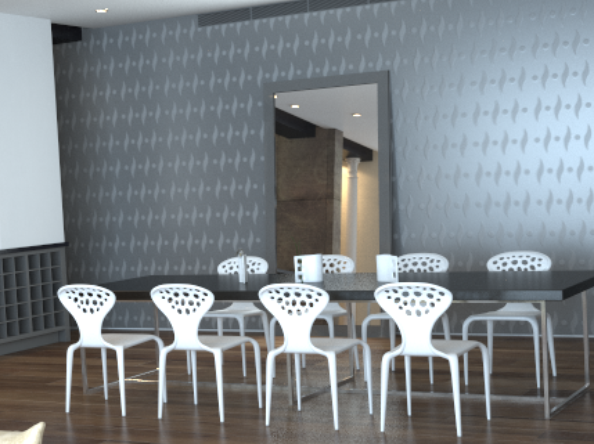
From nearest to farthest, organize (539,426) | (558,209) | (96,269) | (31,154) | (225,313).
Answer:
1. (539,426)
2. (225,313)
3. (558,209)
4. (31,154)
5. (96,269)

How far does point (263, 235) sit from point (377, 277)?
141 inches

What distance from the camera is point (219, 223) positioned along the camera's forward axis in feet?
38.0

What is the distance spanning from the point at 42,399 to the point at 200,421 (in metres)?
1.52

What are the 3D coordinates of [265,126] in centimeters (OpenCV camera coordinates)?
(-30, -87, 1124)

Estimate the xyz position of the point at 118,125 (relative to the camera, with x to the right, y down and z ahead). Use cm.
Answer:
(-176, -95, 1201)

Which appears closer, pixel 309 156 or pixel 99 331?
pixel 99 331

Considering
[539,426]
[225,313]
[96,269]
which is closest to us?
[539,426]

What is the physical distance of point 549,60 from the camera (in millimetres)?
10186

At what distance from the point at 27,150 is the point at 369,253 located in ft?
10.4

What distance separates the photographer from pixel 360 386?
326 inches

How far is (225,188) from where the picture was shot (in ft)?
37.8

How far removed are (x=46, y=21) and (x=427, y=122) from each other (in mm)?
3566

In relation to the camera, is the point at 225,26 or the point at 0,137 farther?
the point at 225,26

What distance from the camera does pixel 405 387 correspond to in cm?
815

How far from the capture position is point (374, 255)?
10757 millimetres

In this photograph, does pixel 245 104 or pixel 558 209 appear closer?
pixel 558 209

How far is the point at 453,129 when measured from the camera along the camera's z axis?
10.6m

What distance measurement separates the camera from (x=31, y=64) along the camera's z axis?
10.9 meters

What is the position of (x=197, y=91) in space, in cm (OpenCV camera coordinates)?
(-94, -123, 1160)

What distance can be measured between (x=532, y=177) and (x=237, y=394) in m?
3.50

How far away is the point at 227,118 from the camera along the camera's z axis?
11.5 metres

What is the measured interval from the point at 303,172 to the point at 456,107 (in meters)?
1.46
